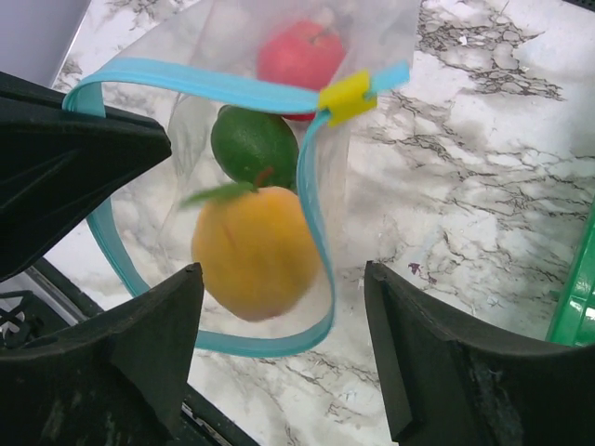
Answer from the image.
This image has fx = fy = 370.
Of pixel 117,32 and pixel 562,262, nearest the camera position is pixel 562,262.
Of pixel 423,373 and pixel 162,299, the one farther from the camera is pixel 162,299.
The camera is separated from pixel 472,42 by 0.303 metres.
